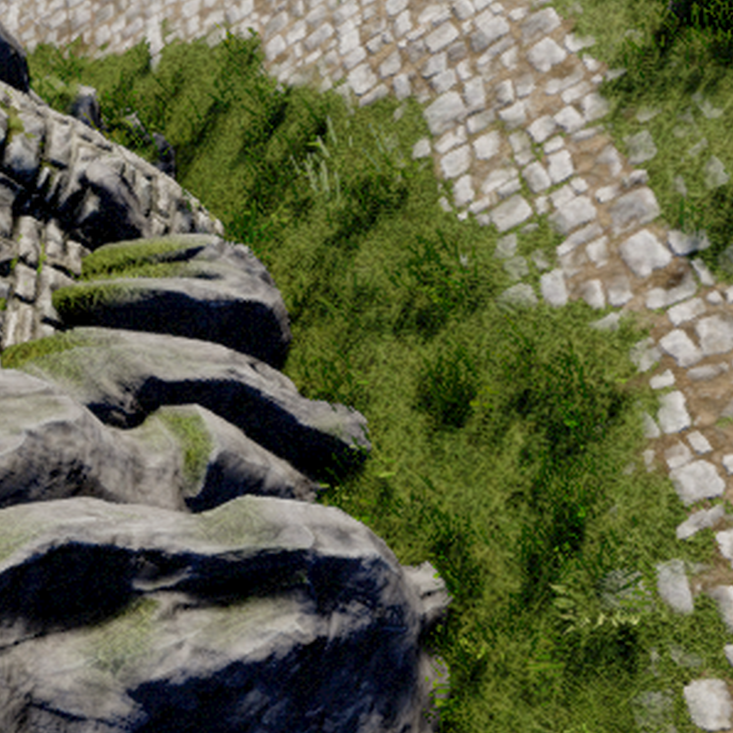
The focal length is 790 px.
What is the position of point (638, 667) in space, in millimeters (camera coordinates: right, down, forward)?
(1838, 2104, 5538)

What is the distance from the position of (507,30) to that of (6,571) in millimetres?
7849

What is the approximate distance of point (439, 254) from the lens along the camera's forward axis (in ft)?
25.7

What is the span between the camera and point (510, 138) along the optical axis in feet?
27.7

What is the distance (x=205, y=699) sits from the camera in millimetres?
4036

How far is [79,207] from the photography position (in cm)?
787

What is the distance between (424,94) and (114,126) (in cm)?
472

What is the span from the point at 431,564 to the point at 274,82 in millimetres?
6749

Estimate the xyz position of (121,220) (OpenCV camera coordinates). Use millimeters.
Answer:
(-2568, -1485, 8114)

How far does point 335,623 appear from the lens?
464 cm

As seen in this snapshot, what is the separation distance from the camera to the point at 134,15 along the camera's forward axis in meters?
13.0

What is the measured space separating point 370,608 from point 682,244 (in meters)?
4.12

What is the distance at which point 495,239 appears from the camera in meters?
7.90

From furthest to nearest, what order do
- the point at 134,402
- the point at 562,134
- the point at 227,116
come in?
the point at 227,116 > the point at 562,134 > the point at 134,402

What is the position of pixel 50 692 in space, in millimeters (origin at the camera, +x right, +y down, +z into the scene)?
(-1585, 1632, 3583)

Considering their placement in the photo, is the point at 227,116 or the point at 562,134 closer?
the point at 562,134

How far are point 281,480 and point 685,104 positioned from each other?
15.7 ft

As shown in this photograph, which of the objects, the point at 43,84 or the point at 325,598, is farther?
the point at 43,84

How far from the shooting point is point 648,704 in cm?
542

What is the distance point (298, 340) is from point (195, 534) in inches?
164

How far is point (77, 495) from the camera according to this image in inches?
194

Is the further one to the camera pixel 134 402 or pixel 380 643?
pixel 134 402

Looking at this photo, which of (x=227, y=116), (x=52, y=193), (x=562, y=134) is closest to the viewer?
(x=52, y=193)
